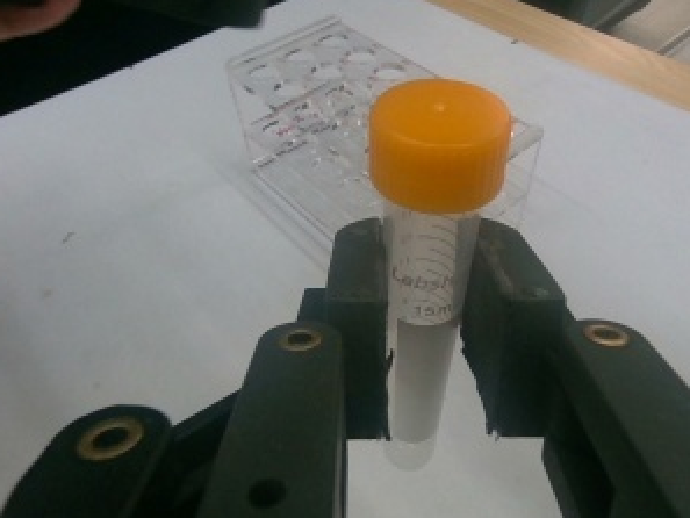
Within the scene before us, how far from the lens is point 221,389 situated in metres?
0.238

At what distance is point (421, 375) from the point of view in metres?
0.105

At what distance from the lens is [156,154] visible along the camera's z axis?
35.3 cm

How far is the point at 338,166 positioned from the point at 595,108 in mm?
225

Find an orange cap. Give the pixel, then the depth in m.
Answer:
(440, 145), 0.066 m

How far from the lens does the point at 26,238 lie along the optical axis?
0.311m

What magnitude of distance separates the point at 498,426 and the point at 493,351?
13 millimetres

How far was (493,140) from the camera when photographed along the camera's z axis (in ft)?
0.223

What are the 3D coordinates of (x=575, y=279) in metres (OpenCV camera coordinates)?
(0.123, 0.011, 0.259)

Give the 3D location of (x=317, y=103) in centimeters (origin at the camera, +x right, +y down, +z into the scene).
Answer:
(-1.3, -7.8, 25.6)

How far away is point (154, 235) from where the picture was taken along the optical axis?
0.998ft

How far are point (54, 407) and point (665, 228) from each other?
0.330 metres

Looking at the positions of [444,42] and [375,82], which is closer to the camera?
[375,82]

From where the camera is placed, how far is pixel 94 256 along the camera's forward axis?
297mm

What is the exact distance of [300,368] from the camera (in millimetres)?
68

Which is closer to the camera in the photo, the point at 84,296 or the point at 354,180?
the point at 354,180

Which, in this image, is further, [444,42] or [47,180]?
[444,42]

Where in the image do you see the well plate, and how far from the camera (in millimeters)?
(326, 94), 261 millimeters

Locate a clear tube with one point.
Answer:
[421,337]

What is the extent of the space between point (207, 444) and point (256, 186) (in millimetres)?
268
